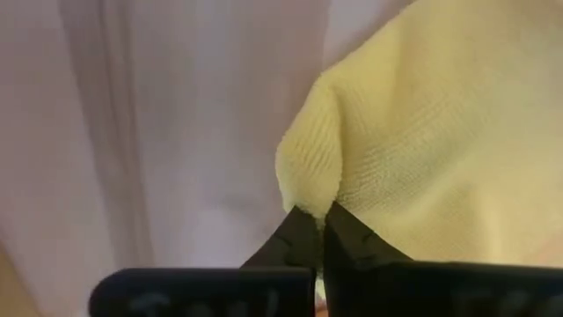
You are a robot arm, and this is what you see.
> Given 0.06m, is the yellow towel at x=307, y=180 nearer the camera than that? Yes or no?
no
> Say the depth of the point at x=32, y=170.
0.118m
> Depth reading at the point at x=392, y=74?
0.102m
